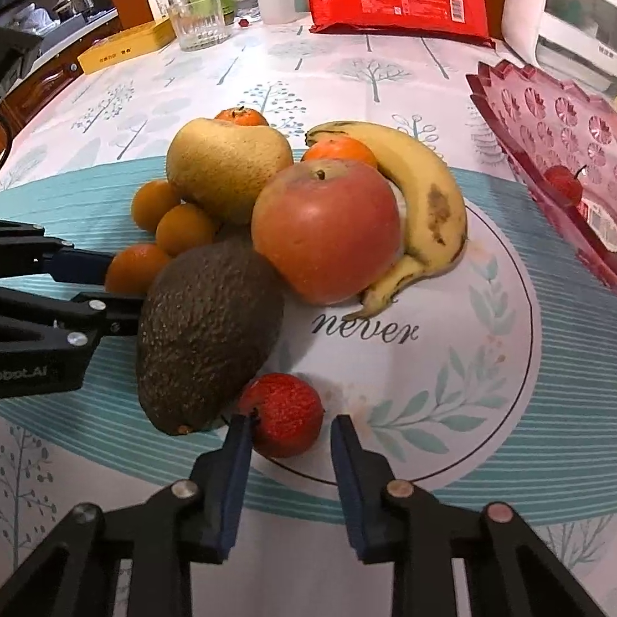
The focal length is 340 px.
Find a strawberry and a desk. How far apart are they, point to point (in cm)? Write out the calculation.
Strawberry: pixel (284, 422), depth: about 11.7 cm
Desk: pixel (566, 454), depth: about 12.4 cm
Gap in the image plane: about 14.9 cm
Depth gap = 12.4 - 11.7 = 0.7 cm
Distance = sqrt(gap in the image plane^2 + depth gap^2) = sqrt(14.9^2 + 0.7^2) = 14.9 cm
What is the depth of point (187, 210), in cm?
16.5
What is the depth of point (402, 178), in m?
0.17
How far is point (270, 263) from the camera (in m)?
0.14
